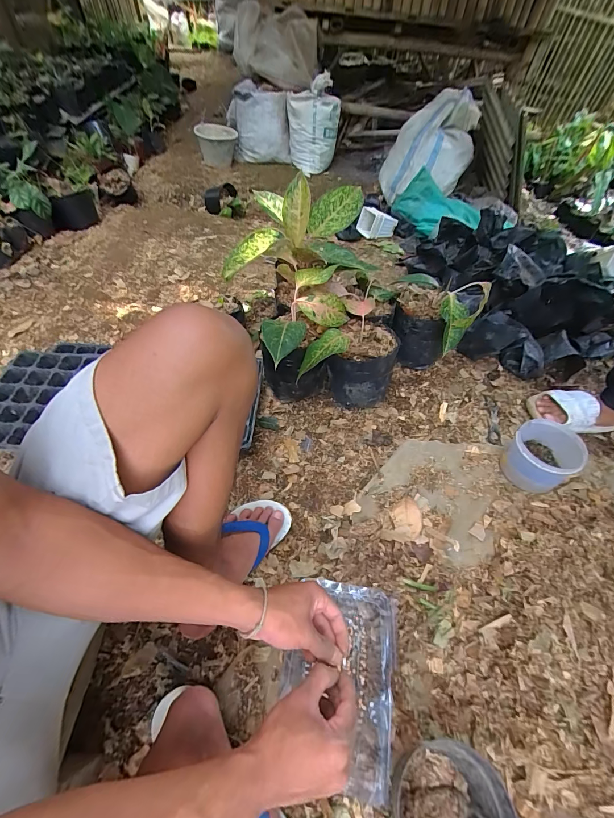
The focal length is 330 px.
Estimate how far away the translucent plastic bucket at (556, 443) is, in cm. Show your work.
Endpoints: (501, 456), (588, 456)
True size ≈ 18.0 cm
Size in the image = 588 - 501 = 87 px
Depth = focal length × true size / size in the image = 330 × 18.0 / 87 = 68.3 cm
